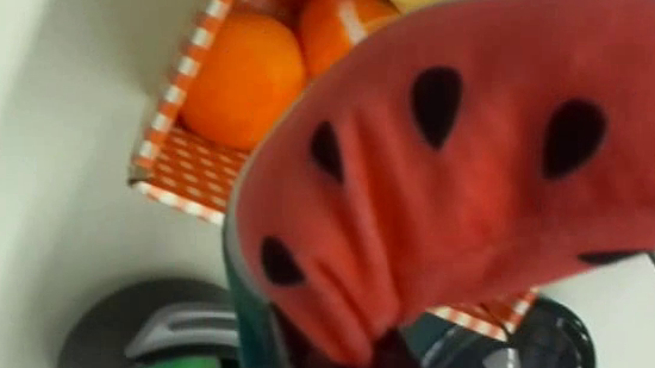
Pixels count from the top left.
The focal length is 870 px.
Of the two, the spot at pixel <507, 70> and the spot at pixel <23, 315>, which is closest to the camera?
spot at pixel <507, 70>
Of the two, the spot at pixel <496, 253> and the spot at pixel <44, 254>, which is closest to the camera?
spot at pixel <496, 253>
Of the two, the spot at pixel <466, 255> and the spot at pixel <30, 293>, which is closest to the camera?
spot at pixel <466, 255>
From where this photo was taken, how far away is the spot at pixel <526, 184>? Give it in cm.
14.3
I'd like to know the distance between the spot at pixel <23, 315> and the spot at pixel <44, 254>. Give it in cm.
3.3
